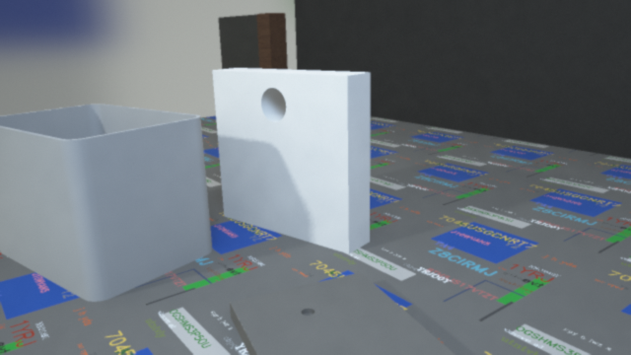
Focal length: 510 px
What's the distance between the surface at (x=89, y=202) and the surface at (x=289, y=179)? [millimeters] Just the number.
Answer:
219
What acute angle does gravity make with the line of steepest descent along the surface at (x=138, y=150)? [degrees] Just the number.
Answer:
0
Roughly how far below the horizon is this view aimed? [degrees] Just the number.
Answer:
16
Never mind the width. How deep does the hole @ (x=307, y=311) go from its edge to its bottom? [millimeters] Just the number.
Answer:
4
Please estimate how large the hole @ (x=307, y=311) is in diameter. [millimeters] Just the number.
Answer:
11
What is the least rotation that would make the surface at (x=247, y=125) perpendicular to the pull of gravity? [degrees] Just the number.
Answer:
90
